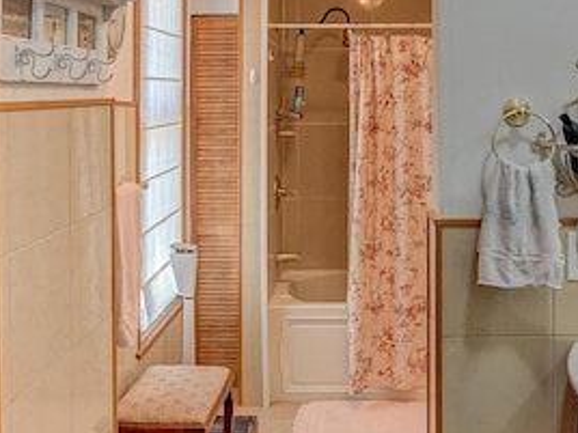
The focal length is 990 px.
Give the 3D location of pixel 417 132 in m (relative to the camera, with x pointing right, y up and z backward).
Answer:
(0.64, 0.41, -4.91)

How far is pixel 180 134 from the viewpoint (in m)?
4.75

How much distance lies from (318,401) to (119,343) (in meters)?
2.24

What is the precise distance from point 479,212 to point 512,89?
305mm

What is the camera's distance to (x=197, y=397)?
11.3 feet

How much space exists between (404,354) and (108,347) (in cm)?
244

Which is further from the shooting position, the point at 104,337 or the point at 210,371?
the point at 210,371

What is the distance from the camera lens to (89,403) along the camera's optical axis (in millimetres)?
2546

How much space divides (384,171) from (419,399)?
1182mm

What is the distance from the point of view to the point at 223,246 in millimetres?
4916

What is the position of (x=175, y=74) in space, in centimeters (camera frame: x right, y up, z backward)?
(-52, 65, -465)

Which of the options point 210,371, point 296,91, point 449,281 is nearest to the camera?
point 449,281

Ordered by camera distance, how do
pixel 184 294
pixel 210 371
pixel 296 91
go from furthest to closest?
pixel 296 91
pixel 184 294
pixel 210 371

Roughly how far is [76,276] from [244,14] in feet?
8.78

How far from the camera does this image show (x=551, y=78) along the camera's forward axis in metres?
2.39

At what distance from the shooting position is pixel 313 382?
502 centimetres

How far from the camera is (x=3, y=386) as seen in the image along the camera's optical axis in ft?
6.44

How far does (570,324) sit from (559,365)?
0.11m

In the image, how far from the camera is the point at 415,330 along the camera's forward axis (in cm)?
489

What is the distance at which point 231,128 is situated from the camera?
16.0 feet

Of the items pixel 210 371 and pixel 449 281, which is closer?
pixel 449 281

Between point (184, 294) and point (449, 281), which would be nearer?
point (449, 281)

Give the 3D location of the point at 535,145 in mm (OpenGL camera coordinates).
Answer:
(599, 172, -2389)
